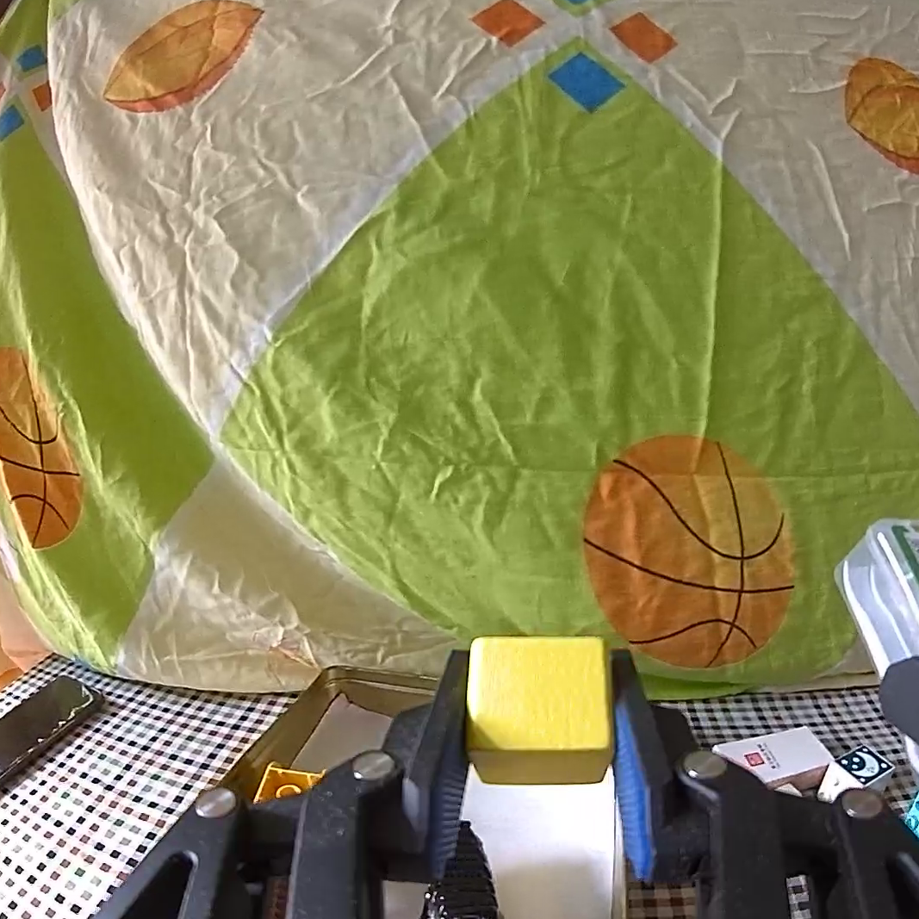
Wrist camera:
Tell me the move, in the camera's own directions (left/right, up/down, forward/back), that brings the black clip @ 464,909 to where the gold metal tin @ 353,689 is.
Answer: 9.8 cm to the left, 3.5 cm up, 17.2 cm forward.
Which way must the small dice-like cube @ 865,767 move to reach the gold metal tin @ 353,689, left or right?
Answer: Left.
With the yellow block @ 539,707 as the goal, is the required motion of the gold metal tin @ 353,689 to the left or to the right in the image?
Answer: Right.
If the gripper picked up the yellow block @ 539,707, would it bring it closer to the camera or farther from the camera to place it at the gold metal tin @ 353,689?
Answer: Farther.
